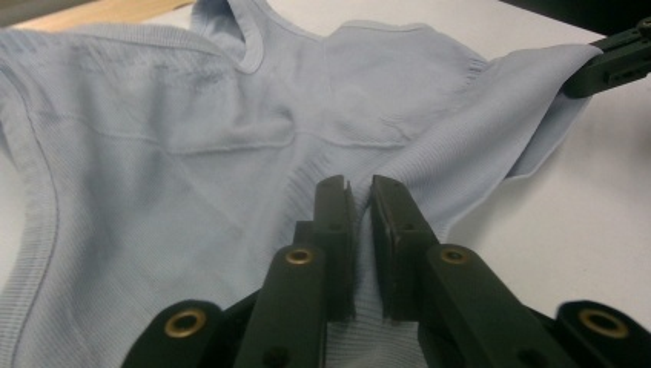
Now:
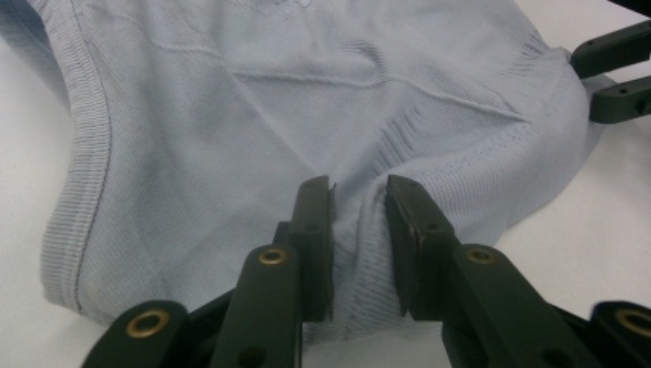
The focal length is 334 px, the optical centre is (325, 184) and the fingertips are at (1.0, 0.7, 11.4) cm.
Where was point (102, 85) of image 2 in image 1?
[51, 179]
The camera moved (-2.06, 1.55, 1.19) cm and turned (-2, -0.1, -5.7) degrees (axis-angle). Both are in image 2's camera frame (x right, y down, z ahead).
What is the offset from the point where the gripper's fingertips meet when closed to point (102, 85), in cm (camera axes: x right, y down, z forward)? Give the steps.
In image 1: (51, 179)
Lens distortion: small
Without the rotation = (51, 179) rotated by (2, 0.1, 5.7) degrees = (54, 140)
Parallax in y = 140 - 85 = 55 px
Pixels from centre = 140 - 184 = -44 px
Depth = (focal length * move down - pixels from centre * move ahead) / parallax = (334 * 1.55 - (-44) * 1.19) / 55 = (517.7 - (-52.36)) / 55 = 570.06 / 55 = 10.4 cm
Right of the camera = (x - centre x) * depth / focal length = (102 - 325) * 10.4 / 334 = -6.9 cm
Down from the camera = (y - centre y) * depth / focal length = (85 - 184) * 10.4 / 334 = -3.1 cm
Offset = (right, down, depth) - fingertips = (-6.9, -3.1, 10.4) - (1.0, 0.7, 11.4) = (-7.9, -3.8, -1.0) cm
Would closing now pinch that exact spot? no
